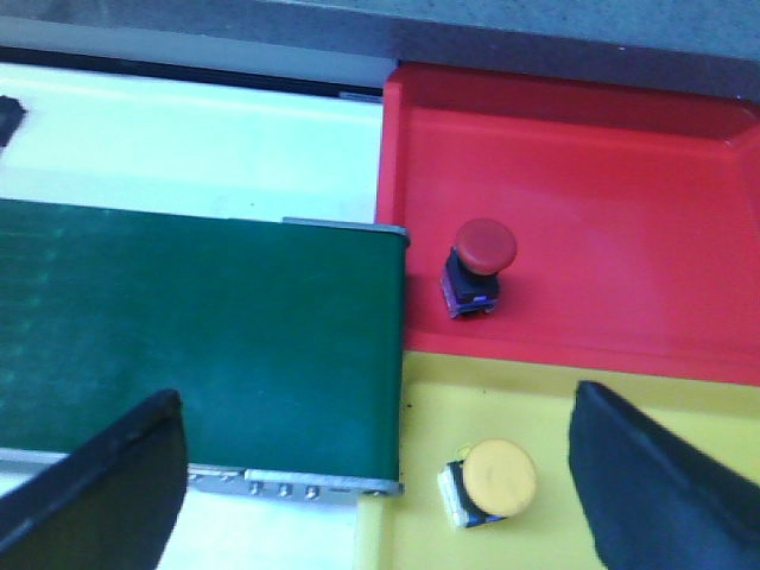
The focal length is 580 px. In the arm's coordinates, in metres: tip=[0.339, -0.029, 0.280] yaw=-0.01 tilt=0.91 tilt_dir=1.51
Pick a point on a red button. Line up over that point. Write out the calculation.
Red button: pixel (487, 244)
Spot straight below the gripper: (360, 562)
Gap right in the image ≈ 0.074 m
Gap up in the image ≈ 0.165 m
Image right, in the arm's axes = (cos(yaw), sin(yaw)) = (cos(-0.01), sin(-0.01)) = (1.000, -0.010)
Image up, in the arm's axes = (-sin(yaw), cos(yaw)) = (0.010, 1.000)
Move = gap right × image right + gap up × image up = 0.074 × (1.000, -0.010) + 0.165 × (0.010, 1.000) = (0.076, 0.164) m
Target = tip + move = (0.339, -0.029) + (0.076, 0.164) = (0.415, 0.135) m
Distance to move = √(0.076² + 0.164²) = 0.181 m
Lined up to begin with (within 0.02 m)? 0.181 ≥ 0.02, so no
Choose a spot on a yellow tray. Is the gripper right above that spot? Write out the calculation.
Yellow tray: pixel (463, 400)
Spot straight below the gripper: (360, 562)
Gap right in the image ≈ 0.068 m
Gap up in the image ≈ 0.096 m
Image right, in the arm's axes = (cos(yaw), sin(yaw)) = (cos(-0.01), sin(-0.01)) = (1.000, -0.010)
Image up, in the arm's axes = (-sin(yaw), cos(yaw)) = (0.010, 1.000)
Move = gap right × image right + gap up × image up = 0.068 × (1.000, -0.010) + 0.096 × (0.010, 1.000) = (0.069, 0.095) m
Target = tip + move = (0.339, -0.029) + (0.069, 0.095) = (0.408, 0.066) m
Distance to move = √(0.069² + 0.095²) = 0.117 m
Lined up (within 0.02 m)? 0.117 ≥ 0.02, so no
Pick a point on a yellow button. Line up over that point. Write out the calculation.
Yellow button: pixel (496, 472)
Spot straight below the gripper: (360, 562)
Gap right in the image ≈ 0.067 m
Gap up in the image ≈ 0.035 m
Image right, in the arm's axes = (cos(yaw), sin(yaw)) = (cos(-0.01), sin(-0.01)) = (1.000, -0.010)
Image up, in the arm's axes = (-sin(yaw), cos(yaw)) = (0.010, 1.000)
Move = gap right × image right + gap up × image up = 0.067 × (1.000, -0.010) + 0.035 × (0.010, 1.000) = (0.067, 0.034) m
Target = tip + move = (0.339, -0.029) + (0.067, 0.034) = (0.406, 0.005) m
Distance to move = √(0.067² + 0.034²) = 0.075 m
Lined up to begin with (within 0.02 m)? 0.075 ≥ 0.02, so no
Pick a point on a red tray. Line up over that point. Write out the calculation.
Red tray: pixel (624, 189)
Spot straight below the gripper: (360, 562)
Gap right in the image ≈ 0.213 m
Gap up in the image ≈ 0.272 m
Image right, in the arm's axes = (cos(yaw), sin(yaw)) = (cos(-0.01), sin(-0.01)) = (1.000, -0.010)
Image up, in the arm's axes = (-sin(yaw), cos(yaw)) = (0.010, 1.000)
Move = gap right × image right + gap up × image up = 0.213 × (1.000, -0.010) + 0.272 × (0.010, 1.000) = (0.216, 0.270) m
Target = tip + move = (0.339, -0.029) + (0.216, 0.270) = (0.555, 0.241) m
Distance to move = √(0.216² + 0.270²) = 0.346 m
Lined up to begin with (within 0.02 m)? 0.346 ≥ 0.02, so no
